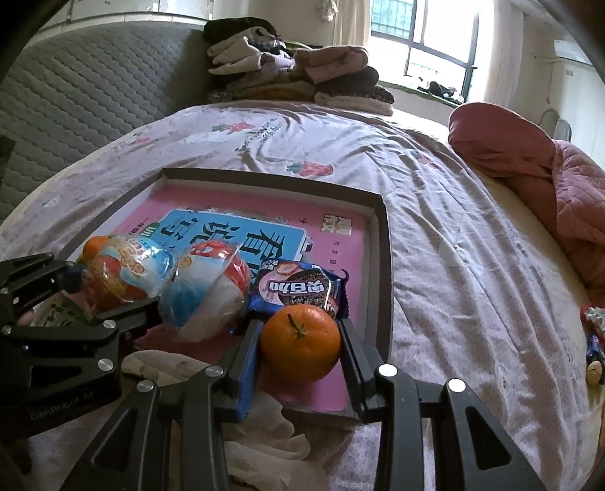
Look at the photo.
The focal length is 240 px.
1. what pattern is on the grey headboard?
It has a quilted, stitched pattern.
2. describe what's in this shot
A black gripper is around an orange fruit at a shallow box holding packaged snacks on a bed, with folded clothes and a window behind.
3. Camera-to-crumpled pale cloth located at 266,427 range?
7.6 centimetres.
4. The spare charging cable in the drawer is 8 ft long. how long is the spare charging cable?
8 ft
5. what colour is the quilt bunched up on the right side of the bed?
It's a dusty pink.
